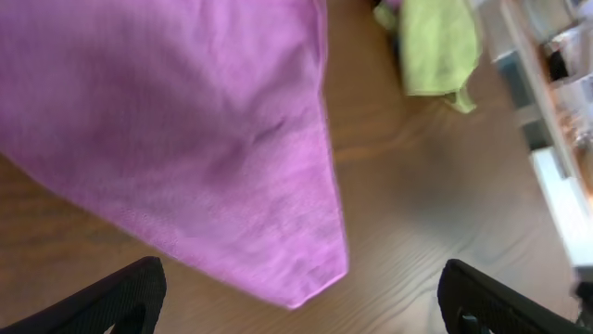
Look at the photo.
Input: What two moves in the plane normal to the approach direction would put the TCP in line with the purple cloth seen at (163, 112)? [centimeters] Digits only. Count left and up as positive.
Output: (9.4, 1.4)
Input: How far are the gripper fingertips from the green cloth seen at (441, 49)? [centimeters] Digits only.
Output: 43.7
Input: how far ahead along the gripper direction is the purple cloth seen at (163, 112)
[centimeters] Digits only.
Output: 13.3
